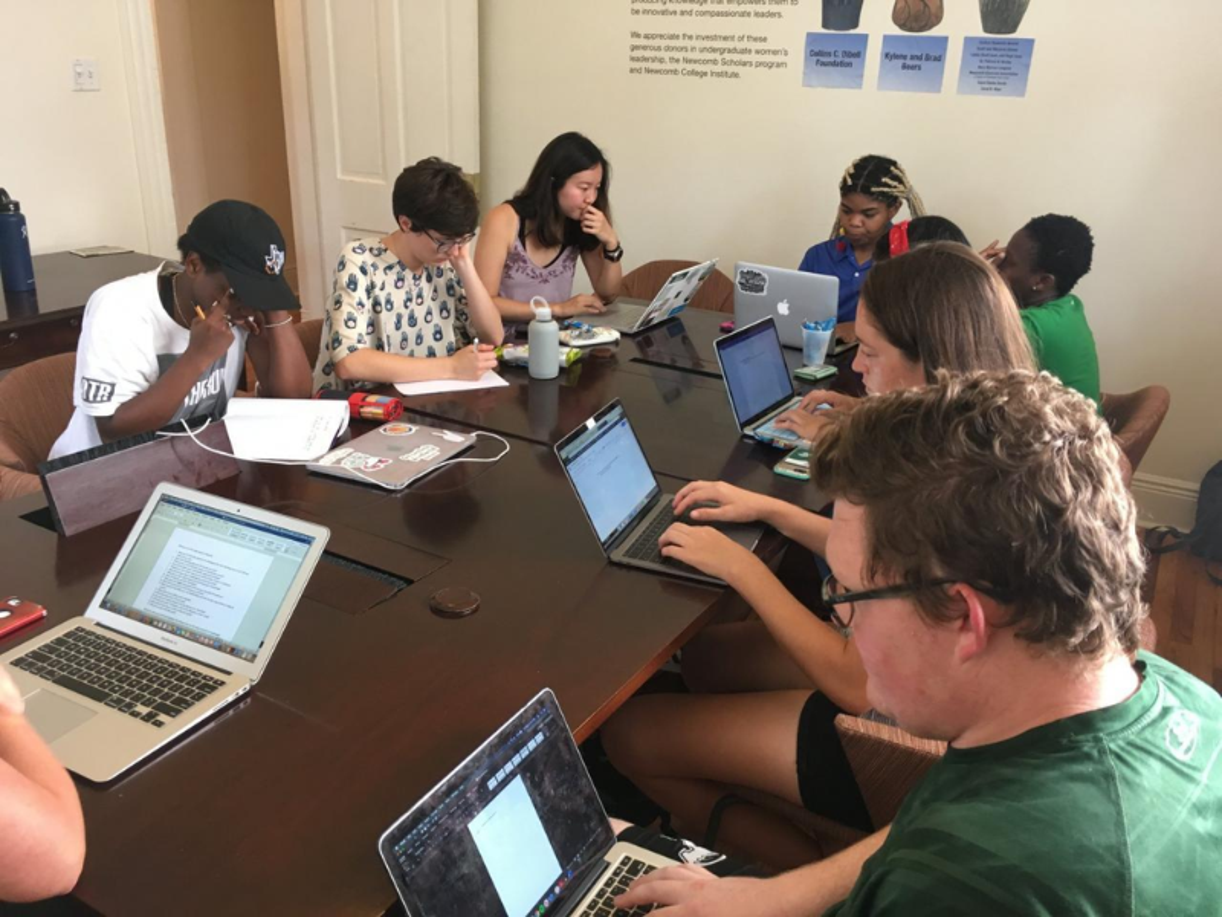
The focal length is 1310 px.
If you measured from the camera, would the laptop keyboard at pixel (118,676) or the silver laptop at pixel (628,495) be closer? Answer in a sentence.

The nearer one is the laptop keyboard.

Give me the longest visible dimension of the laptop with stickers at pixel (393,454). Round it. Tell me briefly.

Roughly 0.3 m.

Could you tell me how long the silver laptop at pixel (628,495) is in the real world? Round it. Tell me briefly.

Roughly 0.3 m.

Report the depth value at the laptop with stickers at pixel (393,454). Round it. Answer in a sentence.

That's 2.1 m.

